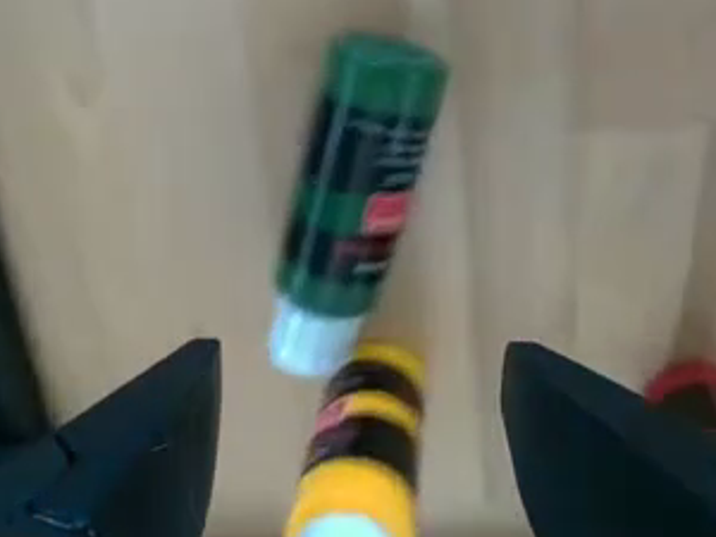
the surface at (411, 273) depth (from camera): 25 centimeters
the surface at (380, 177) range from camera: 21 centimeters
depth of the surface at (239, 122): 23 centimeters
